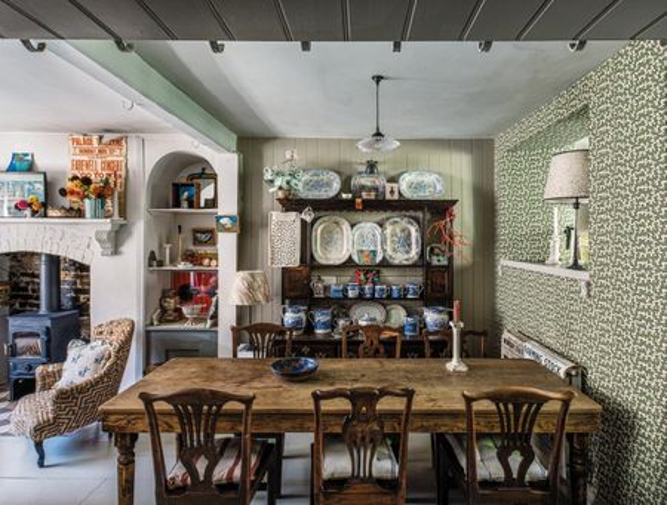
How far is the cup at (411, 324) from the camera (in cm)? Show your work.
Endpoints: (411, 315), (411, 336)
Actual size ≈ 18.5 cm
Size in the image = 336 - 315 = 21 px
Focal length ≈ 420 px
Distance = focal length * actual size / size in the image = 420 * 18.5 / 21 = 370.0 cm
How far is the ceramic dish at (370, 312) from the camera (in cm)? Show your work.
Endpoints: (349, 311), (386, 312)
Actual size ≈ 35.3 cm
Size in the image = sqrt((386 - 349)^2 + (312 - 311)^2) = 37 px
Distance = focal length * actual size / size in the image = 420 * 35.3 / 37 = 400.7 cm
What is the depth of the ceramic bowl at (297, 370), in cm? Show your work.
Endpoints: (270, 367), (318, 367)
Actual size ≈ 27.2 cm
Size in the image = 318 - 270 = 48 px
Distance = focal length * actual size / size in the image = 420 * 27.2 / 48 = 238.0 cm
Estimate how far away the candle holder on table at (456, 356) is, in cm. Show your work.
Endpoints: (453, 321), (457, 372)
Actual size ≈ 31.4 cm
Size in the image = sqrt((457 - 453)^2 + (372 - 321)^2) = 51 px
Distance = focal length * actual size / size in the image = 420 * 31.4 / 51 = 258.6 cm
